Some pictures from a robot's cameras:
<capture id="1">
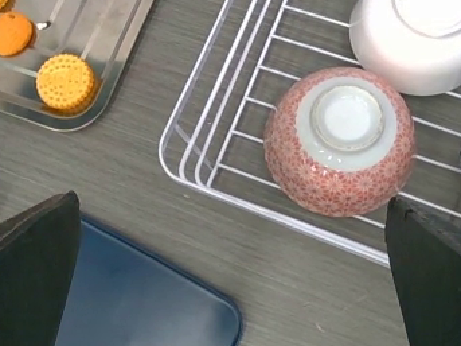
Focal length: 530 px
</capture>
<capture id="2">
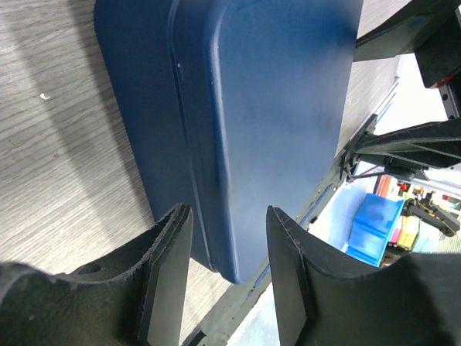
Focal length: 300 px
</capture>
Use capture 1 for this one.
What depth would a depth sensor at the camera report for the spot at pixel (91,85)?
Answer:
Along the camera's viewing axis, the spot at pixel (91,85) is 44.8 cm out.
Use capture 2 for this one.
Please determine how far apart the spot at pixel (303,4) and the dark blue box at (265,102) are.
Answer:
The spot at pixel (303,4) and the dark blue box at (265,102) sit about 5.4 cm from each other.
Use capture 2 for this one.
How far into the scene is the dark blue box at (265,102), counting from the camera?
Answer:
Looking through the camera, the dark blue box at (265,102) is about 15.8 cm away.
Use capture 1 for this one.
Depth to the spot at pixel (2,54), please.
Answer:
From where the picture was taken, the spot at pixel (2,54) is about 46.0 cm away.
